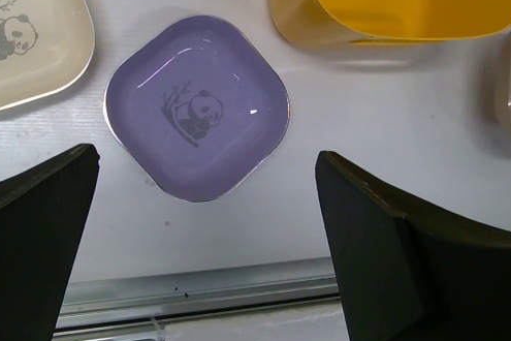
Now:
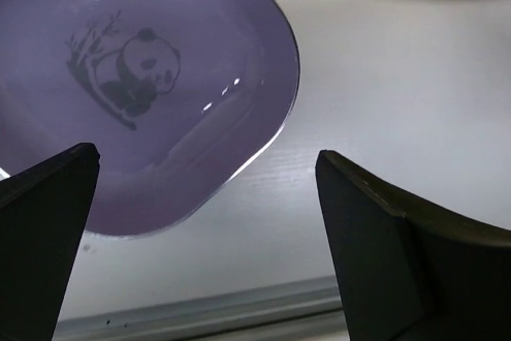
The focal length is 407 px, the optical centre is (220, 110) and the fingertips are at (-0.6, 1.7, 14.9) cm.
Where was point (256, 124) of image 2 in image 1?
[266, 139]
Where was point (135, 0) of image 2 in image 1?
[198, 75]
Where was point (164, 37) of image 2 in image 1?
[213, 94]
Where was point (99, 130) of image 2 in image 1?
[178, 147]
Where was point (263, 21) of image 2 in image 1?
[268, 82]
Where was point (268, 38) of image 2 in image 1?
[271, 91]
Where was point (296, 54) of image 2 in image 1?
[287, 100]
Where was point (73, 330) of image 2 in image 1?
[151, 292]
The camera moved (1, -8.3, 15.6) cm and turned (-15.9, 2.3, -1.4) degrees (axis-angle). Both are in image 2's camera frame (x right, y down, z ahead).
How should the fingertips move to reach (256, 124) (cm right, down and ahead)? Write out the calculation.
Same point in image 1: (266, 139)
Lens distortion: small
Corrected for the turn = (266, 139) rotated by (15.9, -2.3, 1.4) degrees = (251, 26)
Parallax in y = 26 - 124 = -98 px
Pixels from centre = 26 - 110 = -84 px
Depth = (focal length * move down - pixels from centre * move ahead) / parallax = (407 * (-8.3) - (-84) * 15.6) / (-98) = (-3378.1 - (-1310.4)) / (-98) = -2067.7 / (-98) = 21.1 cm
Right of the camera = (x - centre x) * depth / focal length = (256 - 220) * 21.1 / 407 = 1.9 cm
Down from the camera = (y - centre y) * depth / focal length = (124 - 110) * 21.1 / 407 = 0.7 cm
Offset = (right, down, depth) - fingertips = (1.9, 0.7, 21.1) - (-0.6, 1.7, 14.9) = (2.5, -1.0, 6.2) cm
Between the fingers? no
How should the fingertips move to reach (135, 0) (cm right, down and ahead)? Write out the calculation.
Same point in image 1: (198, 75)
Lens distortion: small
Corrected for the turn = (198, 75) rotated by (15.9, -2.3, 1.4) degrees = (182, -46)
Parallax in x = 182 - 135 = 47 px
Pixels from centre = 182 - 220 = -38 px
Depth = (focal length * move right - pixels from centre * move ahead) / parallax = (407 * 1 - (-38) * 15.6) / 47 = (407 - (-592.8)) / 47 = 999.8 / 47 = 21.3 cm
Right of the camera = (x - centre x) * depth / focal length = (135 - 220) * 21.3 / 407 = -4.4 cm
Down from the camera = (y - centre y) * depth / focal length = (0 - 110) * 21.3 / 407 = -5.8 cm
Offset = (right, down, depth) - fingertips = (-4.4, -5.8, 21.3) - (-0.6, 1.7, 14.9) = (-3.8, -7.5, 6.4) cm
Between the fingers? no
